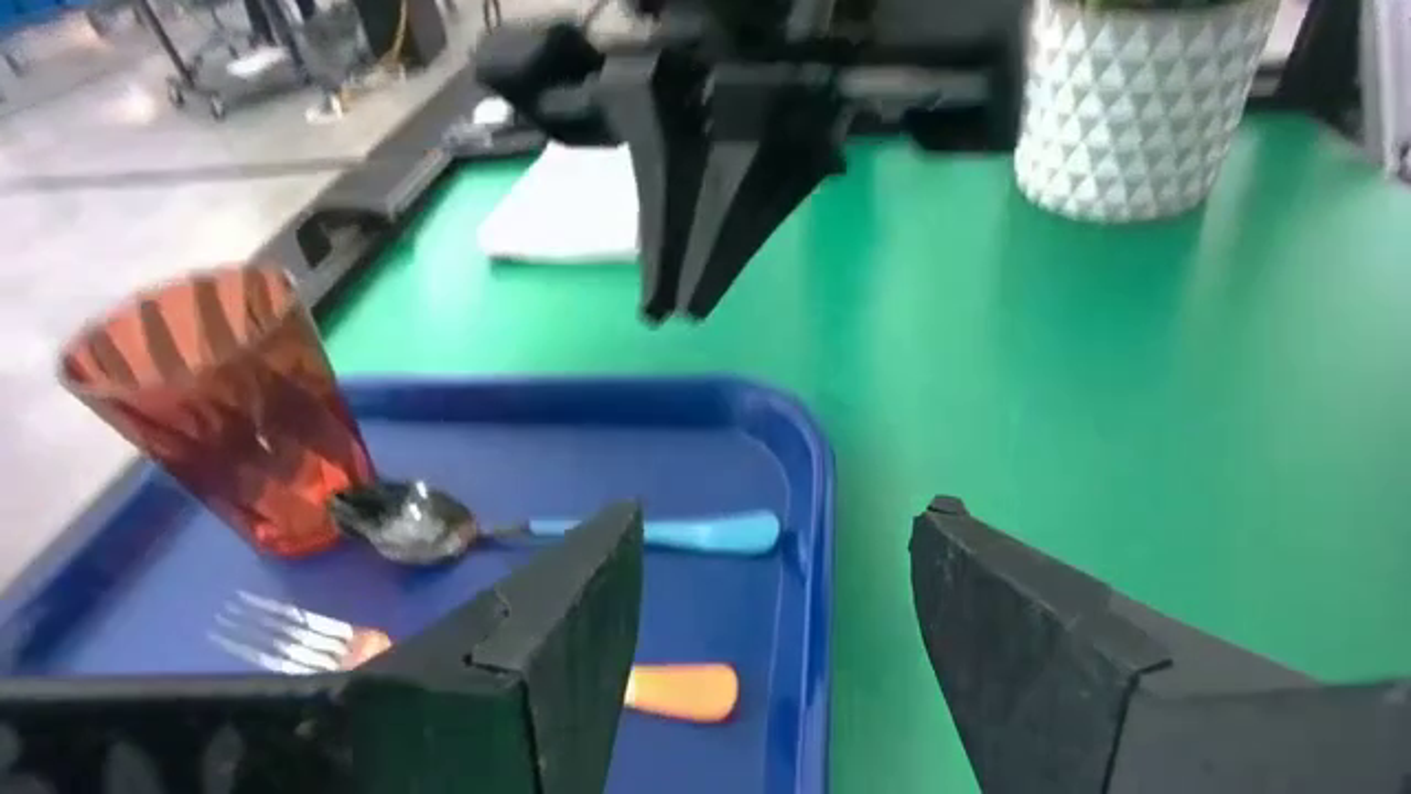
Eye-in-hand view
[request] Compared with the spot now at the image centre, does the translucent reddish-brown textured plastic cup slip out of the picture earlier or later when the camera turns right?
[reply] earlier
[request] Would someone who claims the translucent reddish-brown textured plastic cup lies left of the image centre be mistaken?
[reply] no
